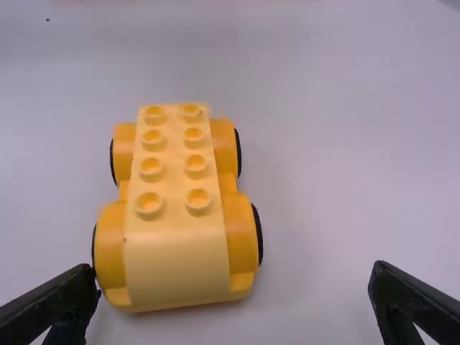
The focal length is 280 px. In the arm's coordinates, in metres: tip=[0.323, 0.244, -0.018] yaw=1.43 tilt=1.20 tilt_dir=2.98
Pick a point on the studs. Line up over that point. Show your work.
Studs: at (198, 200)
Going straight down, the gripper lands at: (232, 279)
Error right in the image ≈ -0.013 m
Error up in the image ≈ 0.019 m
Image right, in the arm's axes = (cos(yaw), sin(yaw)) = (cos(1.43), sin(1.43)) = (0.140, 0.990)
Image up, in the arm's axes = (-sin(yaw), cos(yaw)) = (-0.990, 0.140)
Move = error right * image right + error up * image up = -0.013 * (0.140, 0.990) + 0.019 * (-0.990, 0.140) = (-0.021, -0.010) m
New position = tip + move = (0.323, 0.244) + (-0.021, -0.010) = (0.302, 0.234) m
Distance to move = sqrt((-0.021)^2 + (-0.010)^2) = 0.023 m
Lined up before moving (within 0.02 m)? 0.023 >= 0.02, so no
